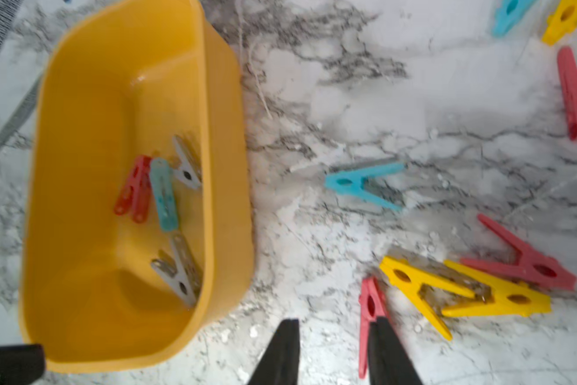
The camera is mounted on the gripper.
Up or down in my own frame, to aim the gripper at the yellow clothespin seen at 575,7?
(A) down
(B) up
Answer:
(B) up
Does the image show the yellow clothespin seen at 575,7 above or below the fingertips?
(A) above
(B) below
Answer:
(A) above
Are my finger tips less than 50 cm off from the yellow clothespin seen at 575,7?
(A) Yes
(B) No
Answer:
(A) Yes
